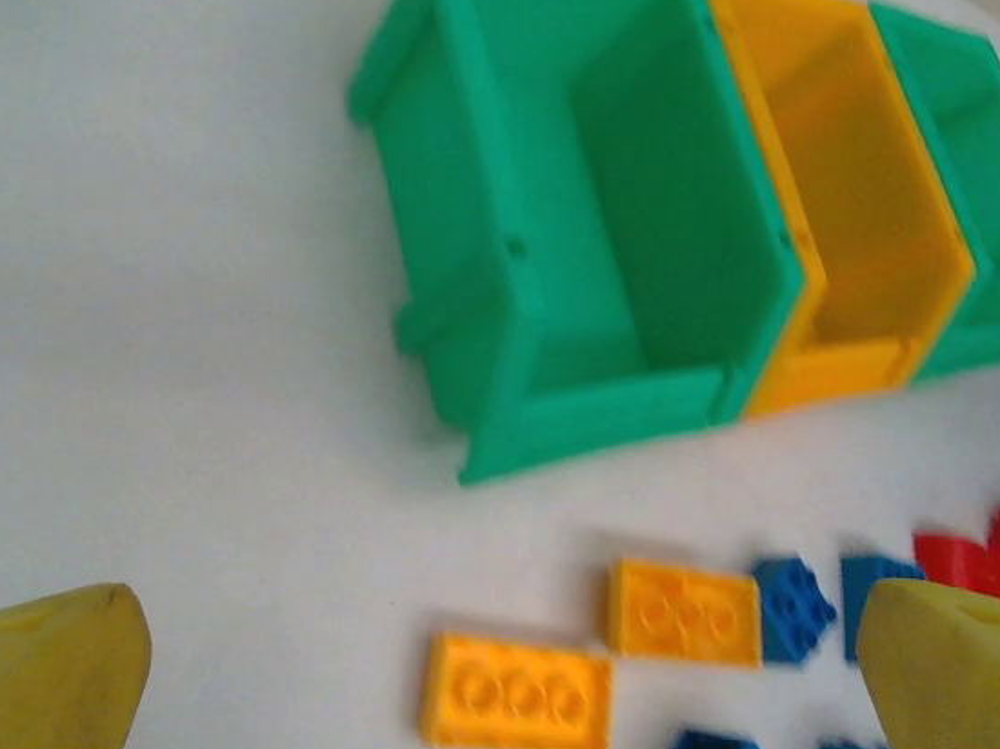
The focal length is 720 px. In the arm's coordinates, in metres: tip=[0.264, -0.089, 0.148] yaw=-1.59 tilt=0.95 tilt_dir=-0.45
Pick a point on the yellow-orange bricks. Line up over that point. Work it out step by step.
Yellow-orange bricks: at (517, 699)
Where the gripper would land: (262, 631)
Error right in the picture: about 0.078 m
Error up in the picture: about -0.019 m
Picture right, in the arm's axes = (cos(yaw), sin(yaw)) = (cos(-1.59), sin(-1.59)) = (-0.019, -1.000)
Picture up, in the arm's axes = (-sin(yaw), cos(yaw)) = (1.000, -0.019)
Move = error right * picture right + error up * picture up = 0.078 * (-0.019, -1.000) + (-0.019) * (1.000, -0.019) = (-0.020, -0.078) m
Target = tip + move = (0.264, -0.089) + (-0.020, -0.078) = (0.244, -0.167) m
Distance to move = sqrt((-0.020)^2 + (-0.078)^2) = 0.081 m
Lined up before the move (within 0.02 m)? 0.081 >= 0.02, so no
